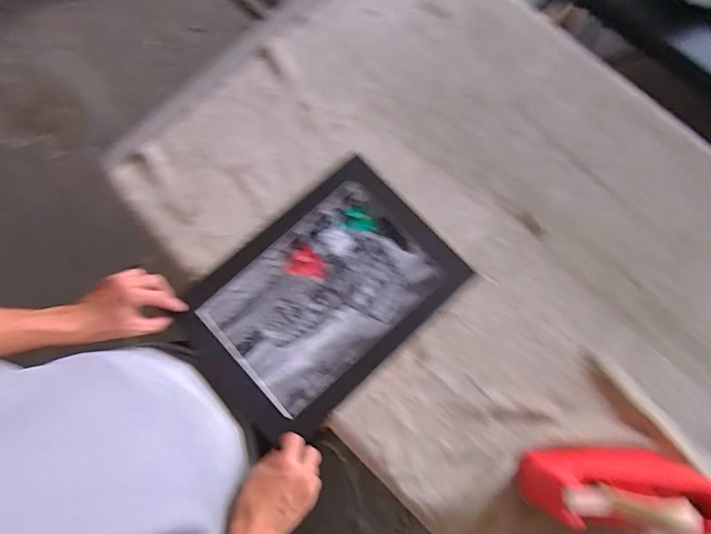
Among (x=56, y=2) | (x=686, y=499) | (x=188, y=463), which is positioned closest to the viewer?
(x=188, y=463)

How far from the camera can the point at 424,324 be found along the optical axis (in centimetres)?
60.5

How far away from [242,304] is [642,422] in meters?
0.561

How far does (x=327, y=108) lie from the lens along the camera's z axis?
2.210 feet

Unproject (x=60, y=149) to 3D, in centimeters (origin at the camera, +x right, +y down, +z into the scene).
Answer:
(-107.2, -42.8, 153.3)

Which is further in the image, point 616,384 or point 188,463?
point 616,384

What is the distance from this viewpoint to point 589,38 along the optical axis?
987mm

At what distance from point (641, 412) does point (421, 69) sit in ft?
1.952

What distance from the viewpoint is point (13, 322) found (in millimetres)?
450

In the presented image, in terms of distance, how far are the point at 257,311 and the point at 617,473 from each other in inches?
19.54

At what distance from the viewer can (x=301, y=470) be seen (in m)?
0.486

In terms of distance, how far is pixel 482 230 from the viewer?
0.639m

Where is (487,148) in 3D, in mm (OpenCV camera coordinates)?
(208, -186, 665)

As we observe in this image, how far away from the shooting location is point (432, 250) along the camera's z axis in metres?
0.626

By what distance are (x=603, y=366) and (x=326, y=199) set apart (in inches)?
18.03

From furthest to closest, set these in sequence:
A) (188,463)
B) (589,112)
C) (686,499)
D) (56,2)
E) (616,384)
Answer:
(56,2) → (589,112) → (616,384) → (686,499) → (188,463)

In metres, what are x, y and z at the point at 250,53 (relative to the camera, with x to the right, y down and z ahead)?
(-0.174, -0.354, 0.700)

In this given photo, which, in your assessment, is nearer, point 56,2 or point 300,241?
point 300,241

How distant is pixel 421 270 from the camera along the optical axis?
619 mm

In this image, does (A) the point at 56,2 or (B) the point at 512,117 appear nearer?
(B) the point at 512,117

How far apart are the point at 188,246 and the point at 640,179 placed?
2.240ft

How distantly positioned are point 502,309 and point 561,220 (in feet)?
0.533

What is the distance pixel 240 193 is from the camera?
0.644 meters
